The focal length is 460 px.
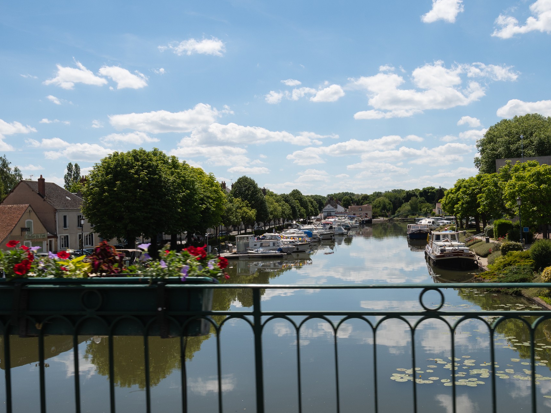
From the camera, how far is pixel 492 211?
46.6m

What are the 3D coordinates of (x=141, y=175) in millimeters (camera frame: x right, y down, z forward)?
(-10085, -2317, 34563)

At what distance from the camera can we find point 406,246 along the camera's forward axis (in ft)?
179

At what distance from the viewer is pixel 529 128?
6402 centimetres

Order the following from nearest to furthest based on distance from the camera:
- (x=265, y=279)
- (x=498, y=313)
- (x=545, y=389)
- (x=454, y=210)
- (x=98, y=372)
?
(x=498, y=313), (x=545, y=389), (x=98, y=372), (x=265, y=279), (x=454, y=210)

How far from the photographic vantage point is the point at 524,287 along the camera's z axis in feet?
11.2

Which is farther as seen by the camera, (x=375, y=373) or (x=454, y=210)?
(x=454, y=210)

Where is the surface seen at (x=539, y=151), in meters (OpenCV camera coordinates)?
(34.03, -7.06, 59.12)

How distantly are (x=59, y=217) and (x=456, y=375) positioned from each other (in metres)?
40.8

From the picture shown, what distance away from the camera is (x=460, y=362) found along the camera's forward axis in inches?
448

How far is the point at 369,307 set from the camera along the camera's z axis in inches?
656

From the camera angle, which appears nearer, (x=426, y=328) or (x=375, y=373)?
(x=375, y=373)

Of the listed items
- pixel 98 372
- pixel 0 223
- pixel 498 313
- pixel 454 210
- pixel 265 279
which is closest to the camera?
pixel 498 313

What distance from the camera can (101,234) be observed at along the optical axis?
34071 millimetres

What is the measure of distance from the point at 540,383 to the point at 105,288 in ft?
33.9

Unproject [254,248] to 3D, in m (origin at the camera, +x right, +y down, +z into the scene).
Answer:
(-2.17, 4.31, 47.26)

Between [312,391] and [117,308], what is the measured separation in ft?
25.2

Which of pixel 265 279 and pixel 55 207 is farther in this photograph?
pixel 55 207

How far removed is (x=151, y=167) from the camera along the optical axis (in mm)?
35843

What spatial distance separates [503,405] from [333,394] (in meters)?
3.40

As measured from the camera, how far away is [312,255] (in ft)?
160

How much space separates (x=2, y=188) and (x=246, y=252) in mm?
36390

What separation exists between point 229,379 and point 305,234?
171 feet
